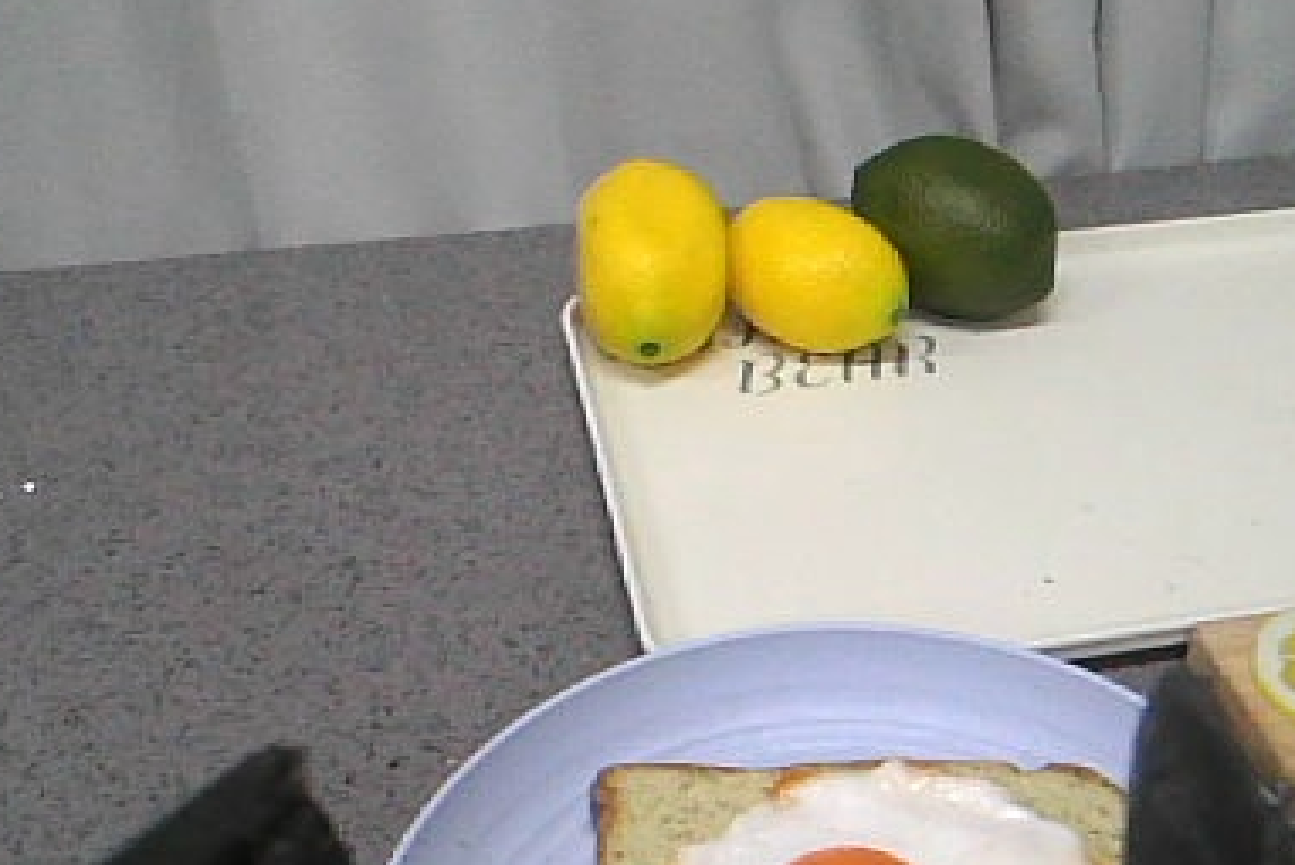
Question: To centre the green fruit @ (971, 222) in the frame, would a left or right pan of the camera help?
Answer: Right.

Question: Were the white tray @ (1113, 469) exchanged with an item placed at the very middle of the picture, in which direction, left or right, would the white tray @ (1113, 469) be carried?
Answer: Left.

